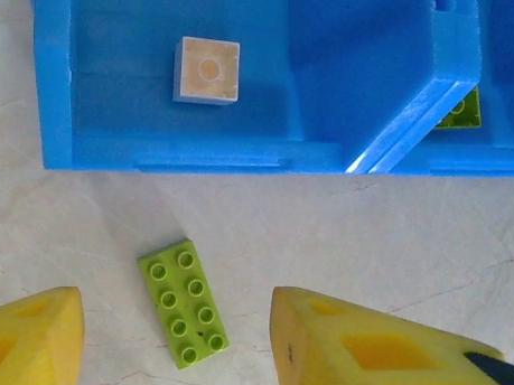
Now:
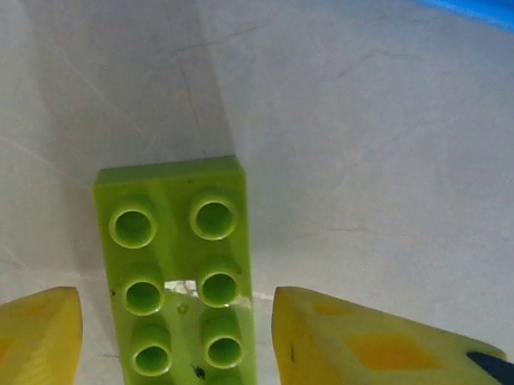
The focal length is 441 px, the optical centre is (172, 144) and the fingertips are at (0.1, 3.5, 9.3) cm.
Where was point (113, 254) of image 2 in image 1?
[153, 285]
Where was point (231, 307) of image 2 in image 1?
[202, 294]
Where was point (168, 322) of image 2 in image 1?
[181, 310]
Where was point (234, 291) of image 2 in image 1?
[202, 287]
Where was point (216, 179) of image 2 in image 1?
[183, 246]
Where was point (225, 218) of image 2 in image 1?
[190, 259]
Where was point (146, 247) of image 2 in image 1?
[165, 278]
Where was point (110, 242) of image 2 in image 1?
[151, 280]
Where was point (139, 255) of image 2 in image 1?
[163, 282]
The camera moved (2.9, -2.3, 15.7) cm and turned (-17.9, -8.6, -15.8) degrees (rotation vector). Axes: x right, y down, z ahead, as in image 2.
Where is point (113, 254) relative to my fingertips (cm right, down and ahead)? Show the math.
In image 1: (153, 285)
Lens distortion: small
With the camera's turn undone = (153, 285) rotated by (17.9, 8.6, 15.8) degrees = (201, 143)
Shift in y = 143 − 254 = -111 px
Pixels from centre = 143 − 144 = -1 px
Depth = (focal length × move down − pixels from centre × move ahead) / shift = (441 × (-2.3) − (-1) × 15.7) / (-111) = (-1014.3 − (-15.7)) / (-111) = -998.6 / (-111) = 9.0 cm
Right of the camera = (x − centre x) × depth / focal length = (113 − 172) × 9.0 / 441 = -1.2 cm
Down from the camera = (y − centre y) × depth / focal length = (254 − 144) × 9.0 / 441 = 2.2 cm
From the fingertips = (right, down, depth) − fingertips = (-1.2, 2.2, 9.0) − (0.1, 3.5, 9.3) = (-1.3, -1.3, -0.3) cm
Would the fingertips close on that exact spot? maybe
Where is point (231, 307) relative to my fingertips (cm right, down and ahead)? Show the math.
In image 1: (202, 294)
Lens distortion: small
With the camera's turn undone = (202, 294) rotated by (17.9, 8.6, 15.8) degrees = (244, 165)
Shift in y = 165 − 307 = -142 px
Pixels from centre = 165 − 144 = 21 px
Depth = (focal length × move down − pixels from centre × move ahead) / shift = (441 × (-2.3) − 21 × 15.7) / (-142) = (-1014.3 − 329.7) / (-142) = -1344 / (-142) = 9.5 cm
Right of the camera = (x − centre x) × depth / focal length = (231 − 172) × 9.5 / 441 = 1.3 cm
Down from the camera = (y − centre y) × depth / focal length = (307 − 144) × 9.5 / 441 = 3.5 cm
From the fingertips = (right, down, depth) − fingertips = (1.3, 3.5, 9.5) − (0.1, 3.5, 9.3) = (1.2, 0.0, 0.2) cm
Would the fingertips close on that exact spot? yes
